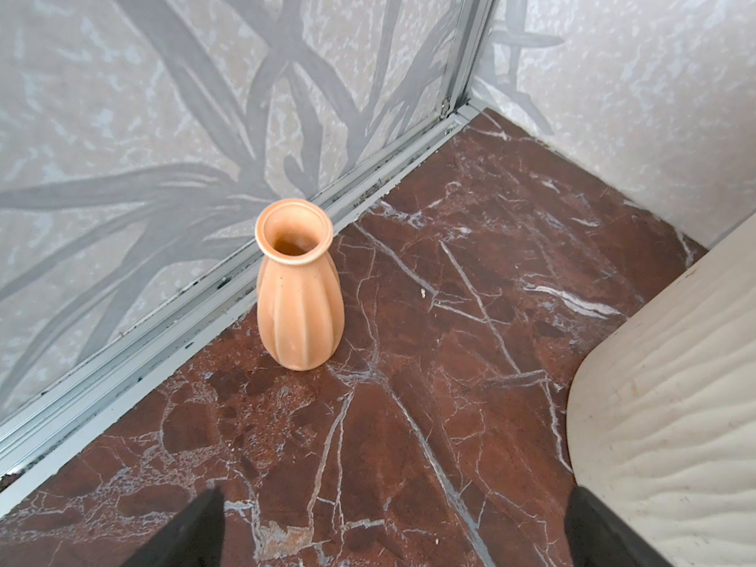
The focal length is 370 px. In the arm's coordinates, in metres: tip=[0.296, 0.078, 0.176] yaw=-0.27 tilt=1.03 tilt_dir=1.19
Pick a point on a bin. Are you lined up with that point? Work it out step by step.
Bin: at (751, 400)
Going straight down, the gripper lands at: (342, 534)
Offset right in the image ≈ 0.156 m
Offset up in the image ≈ 0.040 m
Image right, in the arm's axes = (cos(yaw), sin(yaw)) = (cos(-0.27), sin(-0.27)) = (0.964, -0.267)
Image up, in the arm's axes = (-sin(yaw), cos(yaw)) = (0.267, 0.964)
Move = offset right × image right + offset up × image up = 0.156 × (0.964, -0.267) + 0.040 × (0.267, 0.964) = (0.161, -0.003) m
Goal = tip + move = (0.296, 0.078) + (0.161, -0.003) = (0.457, 0.075) m
Distance to move = √(0.161² + (-0.003)²) = 0.161 m
Lined up (within 0.02 m)? 0.161 ≥ 0.02, so no
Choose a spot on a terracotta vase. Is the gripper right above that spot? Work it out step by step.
Terracotta vase: at (298, 292)
Going straight down, the gripper lands at: (342, 534)
Offset right in the image ≈ -0.038 m
Offset up in the image ≈ 0.105 m
Image right, in the arm's axes = (cos(yaw), sin(yaw)) = (cos(-0.27), sin(-0.27)) = (0.964, -0.267)
Image up, in the arm's axes = (-sin(yaw), cos(yaw)) = (0.267, 0.964)
Move = offset right × image right + offset up × image up = -0.038 × (0.964, -0.267) + 0.105 × (0.267, 0.964) = (-0.009, 0.111) m
Goal = tip + move = (0.296, 0.078) + (-0.009, 0.111) = (0.287, 0.189) m
Distance to move = √((-0.009)² + 0.111²) = 0.111 m
Lined up (within 0.02 m)? 0.111 ≥ 0.02, so no
